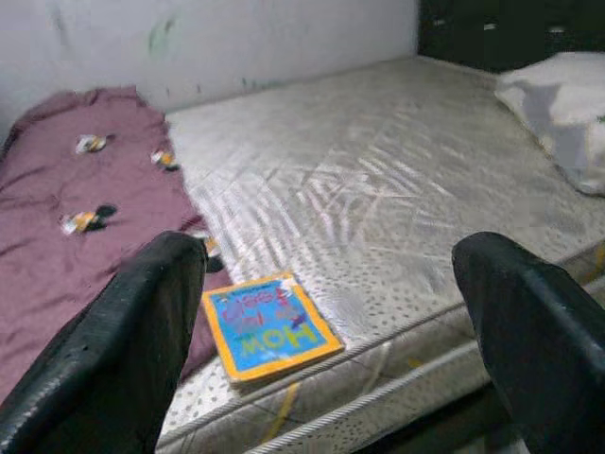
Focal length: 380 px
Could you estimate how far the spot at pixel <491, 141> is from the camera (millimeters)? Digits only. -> 1017
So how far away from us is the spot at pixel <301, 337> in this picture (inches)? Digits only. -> 21.6
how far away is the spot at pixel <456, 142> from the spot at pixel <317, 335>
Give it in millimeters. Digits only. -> 724
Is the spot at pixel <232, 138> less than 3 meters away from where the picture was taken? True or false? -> True
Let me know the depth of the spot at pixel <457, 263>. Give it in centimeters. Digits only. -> 10.4
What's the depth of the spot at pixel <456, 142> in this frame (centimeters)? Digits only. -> 103.1
